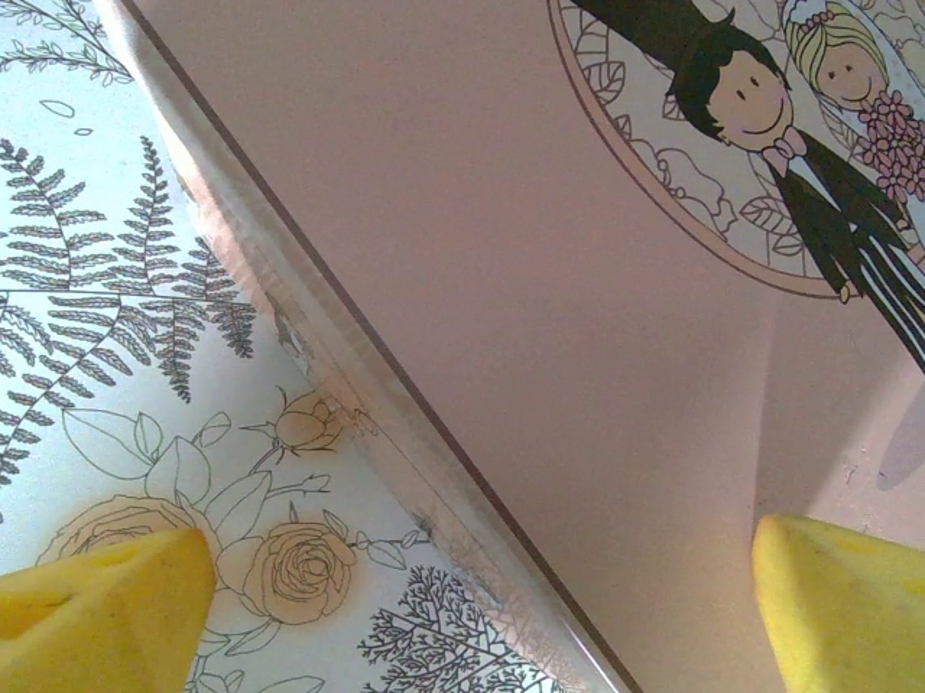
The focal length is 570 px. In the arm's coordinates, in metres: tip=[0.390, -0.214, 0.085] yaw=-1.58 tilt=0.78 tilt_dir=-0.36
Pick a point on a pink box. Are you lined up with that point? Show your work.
Pink box: at (477, 289)
Going straight down, the gripper lands at: (478, 553)
Offset right in the image ≈ -0.003 m
Offset up in the image ≈ 0.041 m
Image right, in the arm's axes = (cos(yaw), sin(yaw)) = (cos(-1.58), sin(-1.58)) = (-0.009, -1.000)
Image up, in the arm's axes = (-sin(yaw), cos(yaw)) = (1.000, -0.009)
Move = offset right * image right + offset up * image up = -0.003 * (-0.009, -1.000) + 0.041 * (1.000, -0.009) = (0.041, 0.003) m
Target = tip + move = (0.390, -0.214) + (0.041, 0.003) = (0.431, -0.211) m
Distance to move = sqrt(0.041^2 + 0.003^2) = 0.041 m
Lined up (within 0.02 m)? 0.041 >= 0.02, so no
